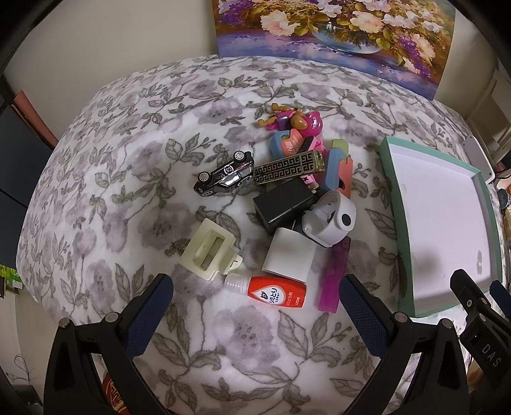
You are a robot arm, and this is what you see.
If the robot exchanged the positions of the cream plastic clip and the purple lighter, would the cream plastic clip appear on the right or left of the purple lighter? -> Right
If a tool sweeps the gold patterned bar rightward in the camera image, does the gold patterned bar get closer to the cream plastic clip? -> No
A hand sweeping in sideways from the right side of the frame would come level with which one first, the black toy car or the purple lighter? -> The purple lighter
